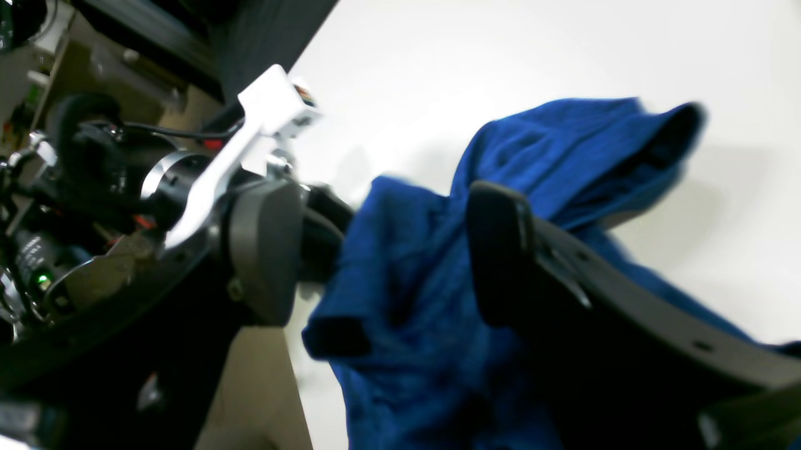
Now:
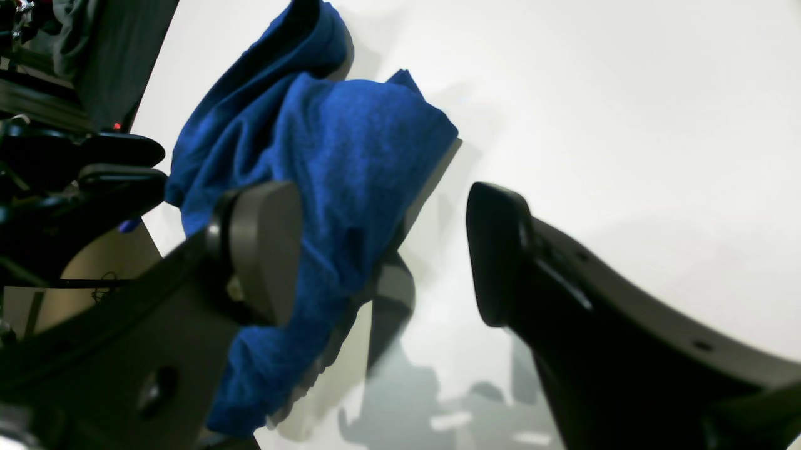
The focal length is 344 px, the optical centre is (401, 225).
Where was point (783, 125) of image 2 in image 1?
out of view
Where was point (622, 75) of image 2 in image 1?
out of view
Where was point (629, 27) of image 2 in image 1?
out of view
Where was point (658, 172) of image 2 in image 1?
out of view
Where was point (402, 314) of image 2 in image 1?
out of view
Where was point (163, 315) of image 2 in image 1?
on the gripper
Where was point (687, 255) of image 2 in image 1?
out of view
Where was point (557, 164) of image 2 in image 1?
out of view
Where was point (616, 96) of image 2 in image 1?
out of view
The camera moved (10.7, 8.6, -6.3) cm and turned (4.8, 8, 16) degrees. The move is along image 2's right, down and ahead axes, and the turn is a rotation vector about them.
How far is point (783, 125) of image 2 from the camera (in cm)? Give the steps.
Same point in image 1: out of view, so can't triangulate
Depth ≈ 11.3 cm
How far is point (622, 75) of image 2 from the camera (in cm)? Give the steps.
Same point in image 1: out of view, so can't triangulate
Depth ≈ 14.1 cm
